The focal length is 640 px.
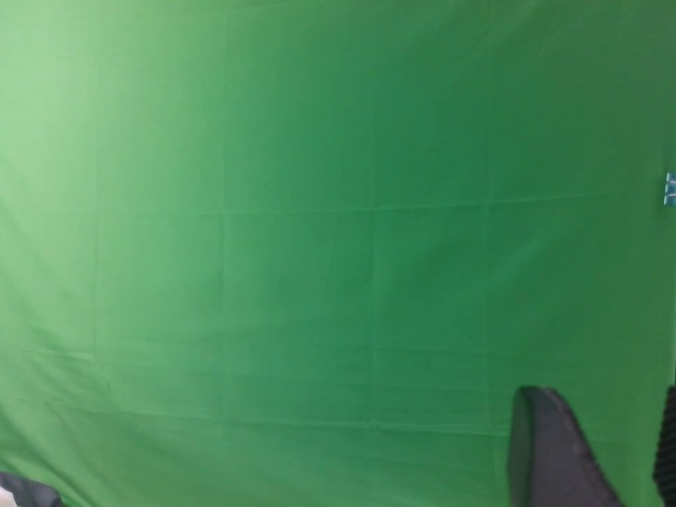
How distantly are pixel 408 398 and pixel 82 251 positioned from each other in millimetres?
481

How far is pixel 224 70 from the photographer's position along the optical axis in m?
0.814

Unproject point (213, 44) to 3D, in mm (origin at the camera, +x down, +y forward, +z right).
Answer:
(-261, 820, -155)

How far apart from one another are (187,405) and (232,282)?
169mm

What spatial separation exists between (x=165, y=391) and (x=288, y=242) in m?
0.257

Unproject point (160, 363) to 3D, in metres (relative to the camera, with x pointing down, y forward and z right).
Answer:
(0.143, 0.843, -0.228)

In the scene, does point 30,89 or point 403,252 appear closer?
point 403,252

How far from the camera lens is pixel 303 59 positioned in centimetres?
77.7

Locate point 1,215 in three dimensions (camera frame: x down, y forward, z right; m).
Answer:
(-0.052, 0.938, -0.471)

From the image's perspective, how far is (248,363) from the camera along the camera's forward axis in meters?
0.801

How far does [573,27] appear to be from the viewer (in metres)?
0.675

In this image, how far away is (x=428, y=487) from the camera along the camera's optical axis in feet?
2.368

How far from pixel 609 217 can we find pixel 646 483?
28.3 cm

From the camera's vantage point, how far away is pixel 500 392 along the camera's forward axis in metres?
0.700

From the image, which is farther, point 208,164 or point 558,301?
point 208,164

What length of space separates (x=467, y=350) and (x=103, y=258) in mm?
496

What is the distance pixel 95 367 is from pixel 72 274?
0.130 m

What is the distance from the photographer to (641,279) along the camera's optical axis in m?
0.656

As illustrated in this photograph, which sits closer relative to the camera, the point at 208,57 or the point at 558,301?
the point at 558,301

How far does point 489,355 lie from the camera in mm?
705

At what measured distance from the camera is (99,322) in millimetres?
876
